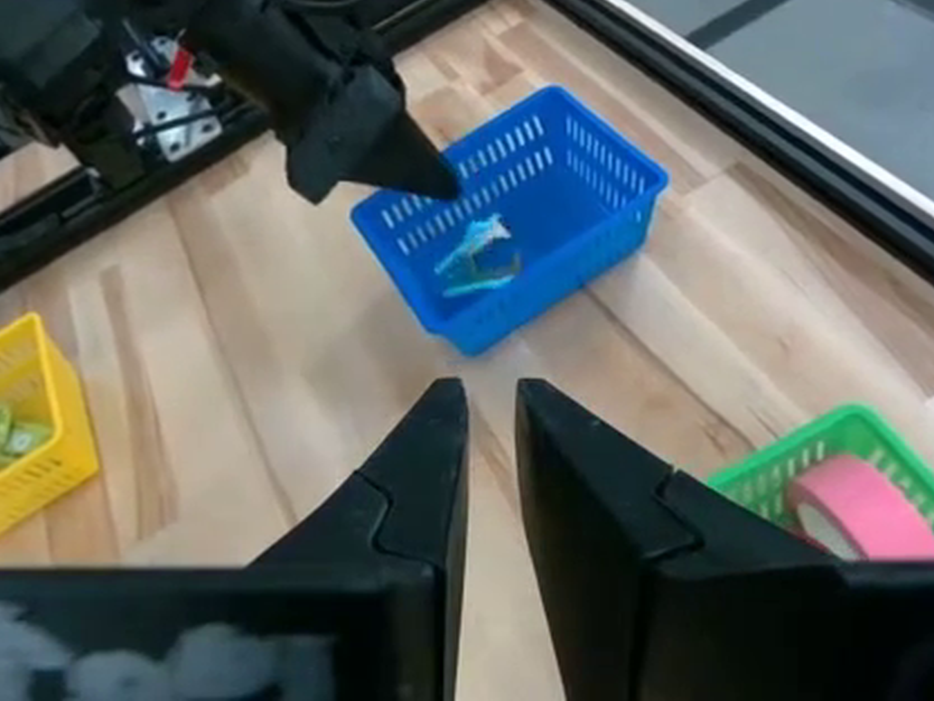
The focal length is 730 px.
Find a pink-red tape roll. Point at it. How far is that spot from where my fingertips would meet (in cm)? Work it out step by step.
Where the fingertips would meet: pixel (506, 419), depth ≈ 10.9 cm
Pink-red tape roll: pixel (854, 500), depth ≈ 27.1 cm
Forward = object depth − fingertip depth = 27.1 − 10.9 = 16.2 cm
Right of the fingertips ≈ 14.6 cm
Down from the fingertips ≈ 5.8 cm
Distance = √(forward² + right² + down²) = √(16.2² + 14.6² + 5.8²) = 22.6 cm
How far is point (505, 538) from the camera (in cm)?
36.4
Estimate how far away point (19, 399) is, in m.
0.50
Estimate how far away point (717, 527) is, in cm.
6.5
